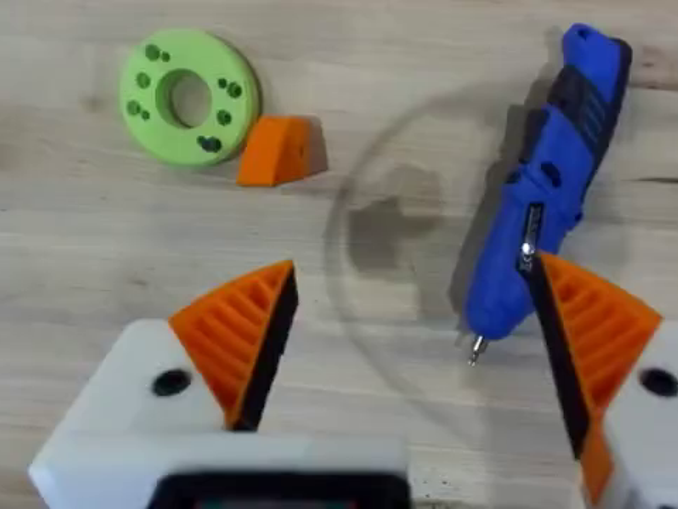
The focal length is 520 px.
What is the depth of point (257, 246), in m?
0.378
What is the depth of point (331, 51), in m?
0.351
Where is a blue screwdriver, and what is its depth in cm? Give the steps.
Pixel: (568, 135)
Opposite edges: (503, 185), (581, 214)
Apparent size = √((581 − 503)² + (214 − 185)²) = 83 px
Physical size ≈ 5.3 cm
Depth = focal length × physical size / apparent size = 520 × 5.3 / 83 = 33.2 cm
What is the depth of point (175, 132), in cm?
34.7
